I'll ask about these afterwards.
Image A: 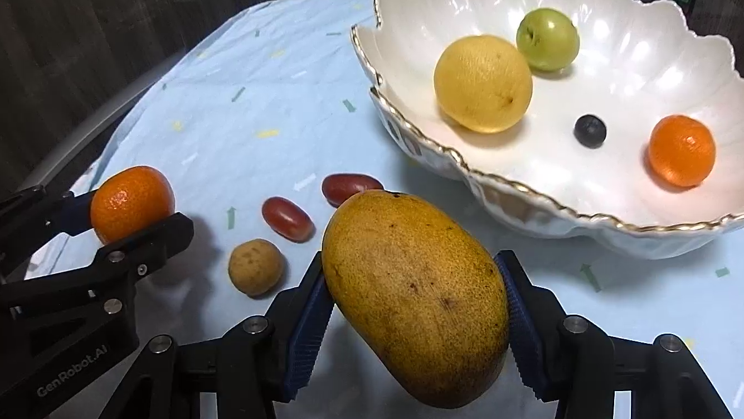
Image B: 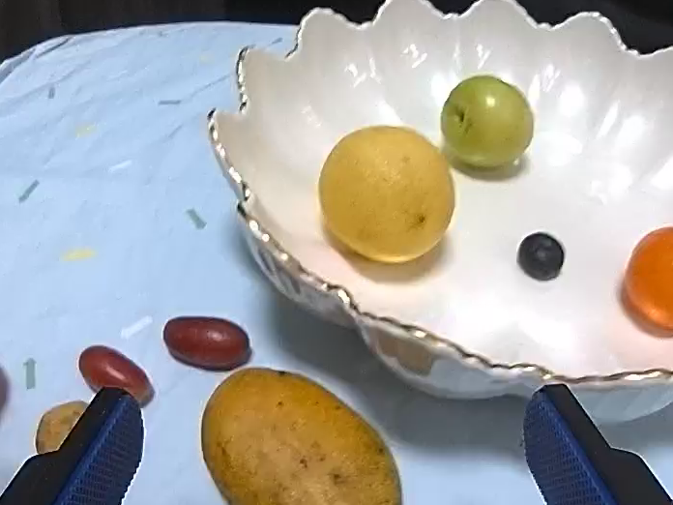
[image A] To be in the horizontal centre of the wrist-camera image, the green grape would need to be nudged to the left.
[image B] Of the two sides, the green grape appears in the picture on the right.
